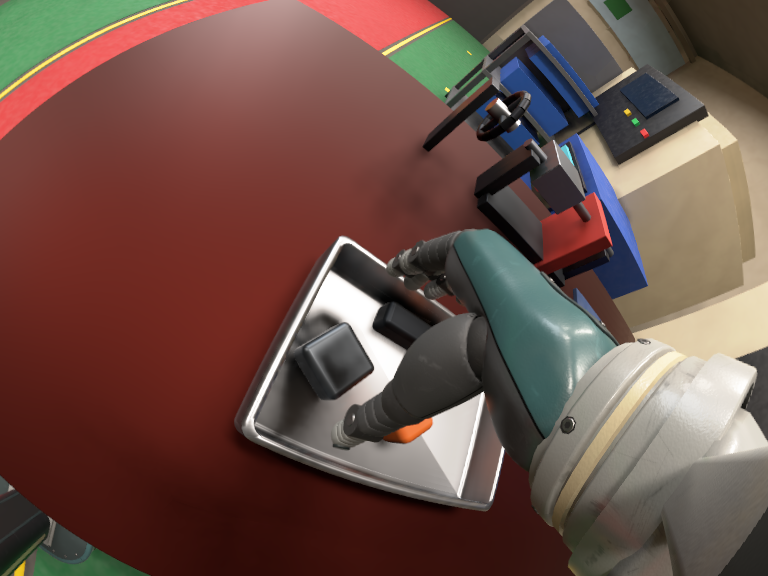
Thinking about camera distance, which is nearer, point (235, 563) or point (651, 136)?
point (235, 563)

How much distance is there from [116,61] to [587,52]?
10.543 ft

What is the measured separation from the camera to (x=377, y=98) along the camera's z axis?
459 millimetres

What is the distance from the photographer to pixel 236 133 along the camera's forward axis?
28.9cm

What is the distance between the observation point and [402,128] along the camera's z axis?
0.463 meters

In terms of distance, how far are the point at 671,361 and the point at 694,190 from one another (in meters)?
2.062

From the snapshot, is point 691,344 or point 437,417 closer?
point 437,417

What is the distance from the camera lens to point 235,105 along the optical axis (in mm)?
299

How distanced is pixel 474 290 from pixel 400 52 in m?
3.464

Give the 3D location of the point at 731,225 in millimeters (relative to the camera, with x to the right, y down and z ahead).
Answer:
(2193, -394, 1061)

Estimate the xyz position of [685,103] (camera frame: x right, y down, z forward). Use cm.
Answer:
(182.8, -111.8, 101.7)

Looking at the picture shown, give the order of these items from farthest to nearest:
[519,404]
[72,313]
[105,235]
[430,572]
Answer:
1. [430,572]
2. [105,235]
3. [72,313]
4. [519,404]

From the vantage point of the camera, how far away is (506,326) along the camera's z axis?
0.276ft

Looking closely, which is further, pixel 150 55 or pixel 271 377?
pixel 150 55

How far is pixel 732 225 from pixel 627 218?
856mm

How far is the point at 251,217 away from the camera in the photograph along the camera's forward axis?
0.894 ft

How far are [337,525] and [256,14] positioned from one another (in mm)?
739

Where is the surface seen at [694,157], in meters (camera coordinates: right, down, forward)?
(1.637, -0.688, 0.961)

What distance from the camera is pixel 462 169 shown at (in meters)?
0.523

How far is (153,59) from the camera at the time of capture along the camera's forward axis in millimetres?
246

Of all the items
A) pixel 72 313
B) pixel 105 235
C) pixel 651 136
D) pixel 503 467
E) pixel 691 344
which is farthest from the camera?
pixel 651 136

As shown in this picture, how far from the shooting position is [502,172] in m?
0.464

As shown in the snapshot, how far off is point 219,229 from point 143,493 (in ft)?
0.755
